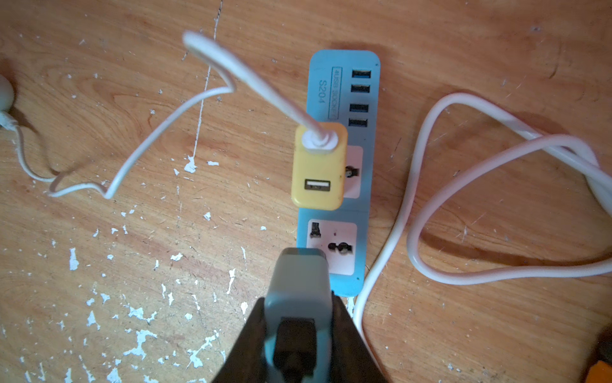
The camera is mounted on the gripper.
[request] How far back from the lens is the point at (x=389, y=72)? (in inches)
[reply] 6.9in
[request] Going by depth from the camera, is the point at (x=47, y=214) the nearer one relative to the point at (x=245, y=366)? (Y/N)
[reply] N
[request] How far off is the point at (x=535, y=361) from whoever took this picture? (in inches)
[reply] 6.6in
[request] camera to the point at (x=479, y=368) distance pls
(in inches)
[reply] 6.7in
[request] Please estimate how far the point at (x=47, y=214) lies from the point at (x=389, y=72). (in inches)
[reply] 13.1in
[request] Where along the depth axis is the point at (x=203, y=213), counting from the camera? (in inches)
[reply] 7.5in
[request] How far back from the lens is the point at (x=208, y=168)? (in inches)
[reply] 7.5in
